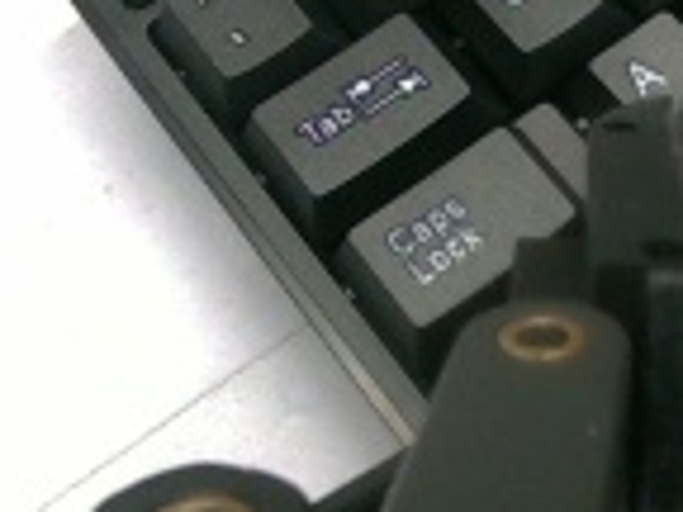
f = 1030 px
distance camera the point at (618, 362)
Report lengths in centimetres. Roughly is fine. 7 cm.
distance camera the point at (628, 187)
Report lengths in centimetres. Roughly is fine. 8 cm.
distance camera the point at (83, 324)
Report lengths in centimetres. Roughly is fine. 14 cm.
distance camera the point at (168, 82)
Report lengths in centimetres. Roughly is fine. 13 cm.
